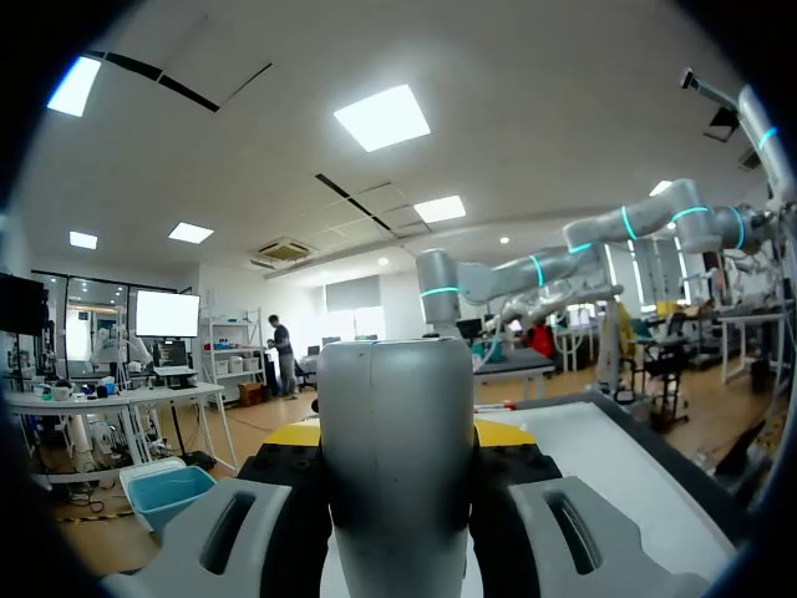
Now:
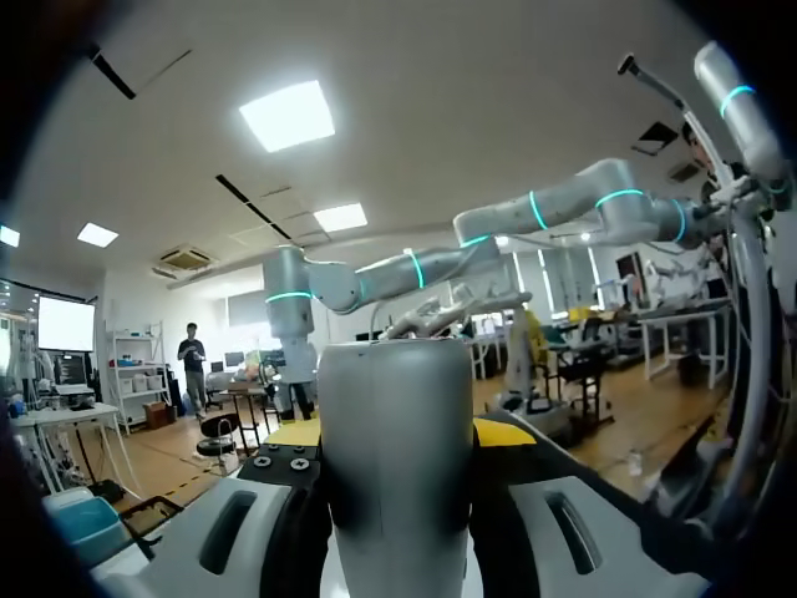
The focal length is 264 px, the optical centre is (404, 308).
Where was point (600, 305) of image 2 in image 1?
[687, 300]
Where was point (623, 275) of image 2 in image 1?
[708, 269]
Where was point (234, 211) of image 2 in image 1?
[334, 205]
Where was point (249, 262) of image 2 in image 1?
[348, 252]
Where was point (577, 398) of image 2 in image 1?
[658, 394]
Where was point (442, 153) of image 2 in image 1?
[533, 146]
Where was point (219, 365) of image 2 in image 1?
[316, 349]
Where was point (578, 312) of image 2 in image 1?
[666, 306]
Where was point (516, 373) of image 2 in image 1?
[606, 365]
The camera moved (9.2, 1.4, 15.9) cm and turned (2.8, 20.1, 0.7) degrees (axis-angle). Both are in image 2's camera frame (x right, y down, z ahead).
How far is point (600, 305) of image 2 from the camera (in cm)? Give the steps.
Same point in image 1: (687, 300)
Lens distortion: too large to triangulate
Depth by eye ≈ 383.2 cm
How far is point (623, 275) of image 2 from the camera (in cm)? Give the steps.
Same point in image 1: (708, 269)
Lens distortion: too large to triangulate
Depth by eye ≈ 369.3 cm
